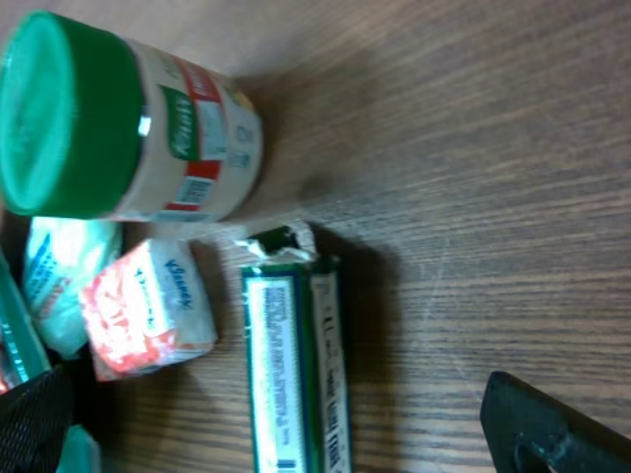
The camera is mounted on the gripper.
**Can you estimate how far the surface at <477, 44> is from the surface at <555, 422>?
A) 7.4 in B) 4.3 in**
B) 4.3 in

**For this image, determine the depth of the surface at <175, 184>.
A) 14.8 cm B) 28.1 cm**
A) 14.8 cm

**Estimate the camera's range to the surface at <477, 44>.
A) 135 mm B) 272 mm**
A) 135 mm

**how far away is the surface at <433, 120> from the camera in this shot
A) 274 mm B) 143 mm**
B) 143 mm

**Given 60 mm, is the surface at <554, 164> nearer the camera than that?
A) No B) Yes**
A) No

